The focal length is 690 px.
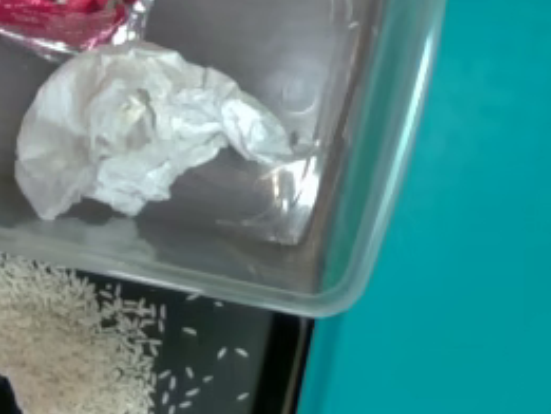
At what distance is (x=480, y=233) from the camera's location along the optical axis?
1.245 ft

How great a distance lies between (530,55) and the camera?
37.3cm

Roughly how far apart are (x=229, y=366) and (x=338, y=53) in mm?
178

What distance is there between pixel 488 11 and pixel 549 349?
19.7 centimetres

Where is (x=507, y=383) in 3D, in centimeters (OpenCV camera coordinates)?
(13.4, 10.1, 38.7)

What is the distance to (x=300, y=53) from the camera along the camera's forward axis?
0.37 m

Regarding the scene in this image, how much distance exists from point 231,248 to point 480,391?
164 millimetres

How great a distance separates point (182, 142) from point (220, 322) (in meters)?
0.10

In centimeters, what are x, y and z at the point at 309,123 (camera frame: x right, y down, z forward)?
(1.9, -4.5, 36.9)

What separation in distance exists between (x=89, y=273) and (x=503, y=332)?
0.23m

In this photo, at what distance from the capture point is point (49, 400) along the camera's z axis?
372mm

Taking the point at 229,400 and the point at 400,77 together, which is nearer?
the point at 400,77

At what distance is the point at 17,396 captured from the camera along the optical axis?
0.37 meters

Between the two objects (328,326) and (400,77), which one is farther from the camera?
(328,326)

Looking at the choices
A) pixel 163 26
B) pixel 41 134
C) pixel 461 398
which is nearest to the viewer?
pixel 41 134

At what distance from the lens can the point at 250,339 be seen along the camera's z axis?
37.6cm

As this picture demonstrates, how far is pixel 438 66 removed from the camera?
1.216 feet

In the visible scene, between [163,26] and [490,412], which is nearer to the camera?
[163,26]

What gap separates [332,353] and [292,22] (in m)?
0.18

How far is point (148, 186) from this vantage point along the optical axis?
1.134ft

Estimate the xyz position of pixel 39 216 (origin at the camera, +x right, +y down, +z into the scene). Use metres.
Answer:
(-0.105, 0.004, 0.321)

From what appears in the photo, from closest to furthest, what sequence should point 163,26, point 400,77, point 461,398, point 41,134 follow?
point 400,77
point 41,134
point 163,26
point 461,398

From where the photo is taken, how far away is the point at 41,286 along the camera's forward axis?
0.37 meters
